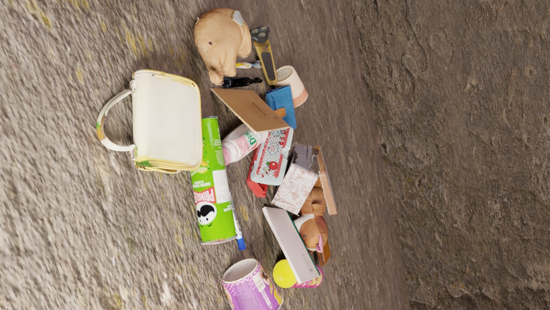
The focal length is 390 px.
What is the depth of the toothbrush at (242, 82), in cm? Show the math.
Edges: (223, 81), (262, 81)
True span parallel to the image plane ≈ 10.1 cm
Span in pixels = 262 − 223 = 39 px
Distance = focal length × true span ÷ span in pixels = 390 × 10.1 ÷ 39 = 101.0 cm
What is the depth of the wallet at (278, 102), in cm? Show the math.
Edges: (286, 85), (293, 128)
True span parallel to the image plane ≈ 12.6 cm
Span in pixels = √((293 − 286)² + (128 − 85)²) = 44 px
Distance = focal length × true span ÷ span in pixels = 390 × 12.6 ÷ 44 = 111.7 cm
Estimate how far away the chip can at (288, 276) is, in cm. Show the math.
Edges: (272, 270), (322, 280)
True span parallel to the image plane ≈ 14.2 cm
Span in pixels = √((322 − 272)² + (280 − 270)²) = 51 px
Distance = focal length × true span ÷ span in pixels = 390 × 14.2 ÷ 51 = 108.6 cm
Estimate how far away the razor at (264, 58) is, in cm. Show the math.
Edges: (261, 26), (271, 85)
True span parallel to the image plane ≈ 17.2 cm
Span in pixels = √((271 − 261)² + (85 − 26)²) = 60 px
Distance = focal length × true span ÷ span in pixels = 390 × 17.2 ÷ 60 = 111.8 cm
